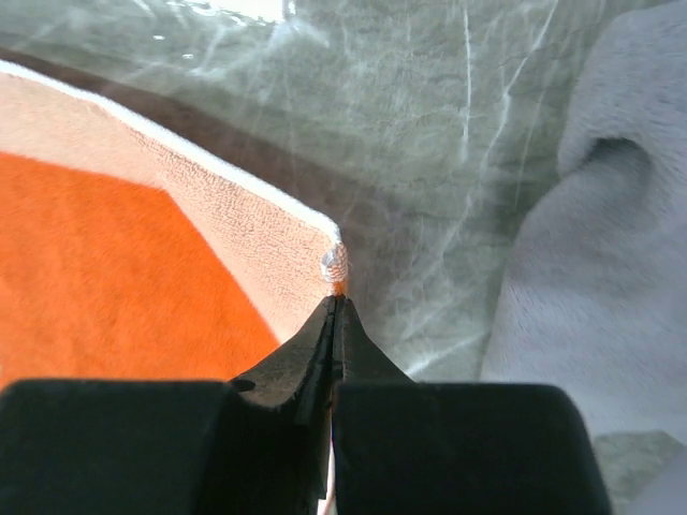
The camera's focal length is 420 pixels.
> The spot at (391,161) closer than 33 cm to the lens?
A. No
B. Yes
B.
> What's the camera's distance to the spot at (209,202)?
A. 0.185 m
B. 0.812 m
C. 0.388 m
A.
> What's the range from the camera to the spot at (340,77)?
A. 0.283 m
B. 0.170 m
B.
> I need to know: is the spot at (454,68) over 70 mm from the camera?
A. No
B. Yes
B.
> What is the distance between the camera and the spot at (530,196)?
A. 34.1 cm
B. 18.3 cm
B.
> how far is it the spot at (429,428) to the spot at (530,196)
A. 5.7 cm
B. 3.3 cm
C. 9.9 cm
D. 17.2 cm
D.
